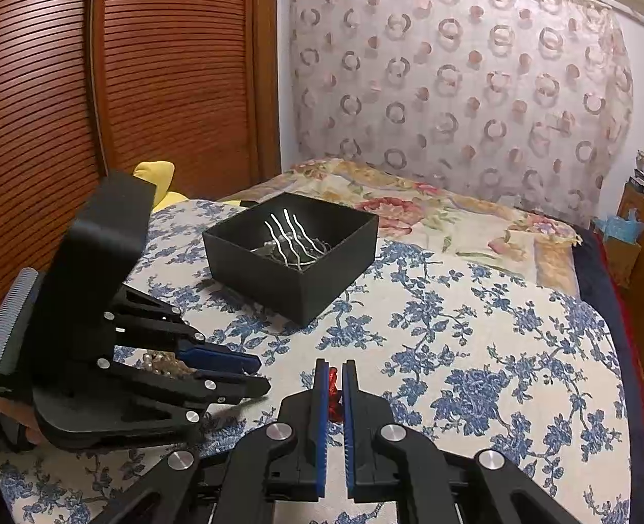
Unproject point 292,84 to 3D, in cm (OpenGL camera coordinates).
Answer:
(-23.4, 134.2, -210.3)

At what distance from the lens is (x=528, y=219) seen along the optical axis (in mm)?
1106

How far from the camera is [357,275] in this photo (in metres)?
0.319

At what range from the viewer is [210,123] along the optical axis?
1.100 m

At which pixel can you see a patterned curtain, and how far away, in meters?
(465,91), 1.602 meters

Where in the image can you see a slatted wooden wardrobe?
(56, 101)

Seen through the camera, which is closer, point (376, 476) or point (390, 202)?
point (376, 476)

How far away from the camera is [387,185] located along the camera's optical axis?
137.5cm

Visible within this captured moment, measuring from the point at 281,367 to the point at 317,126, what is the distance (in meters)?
2.253

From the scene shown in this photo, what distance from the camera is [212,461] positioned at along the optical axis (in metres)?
0.068

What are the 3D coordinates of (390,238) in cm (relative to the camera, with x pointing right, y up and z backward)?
(21.4, 7.4, -96.8)

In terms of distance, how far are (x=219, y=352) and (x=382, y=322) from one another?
5.56 inches

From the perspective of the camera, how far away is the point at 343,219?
1.124ft

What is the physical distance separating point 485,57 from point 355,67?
0.855m

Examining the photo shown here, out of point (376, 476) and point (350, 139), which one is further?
point (350, 139)

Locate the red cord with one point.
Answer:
(335, 393)

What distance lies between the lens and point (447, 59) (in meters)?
1.550

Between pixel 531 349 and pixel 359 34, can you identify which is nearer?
pixel 531 349

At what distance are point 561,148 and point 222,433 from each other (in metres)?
2.144

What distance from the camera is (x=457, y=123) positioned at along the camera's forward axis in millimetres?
1731
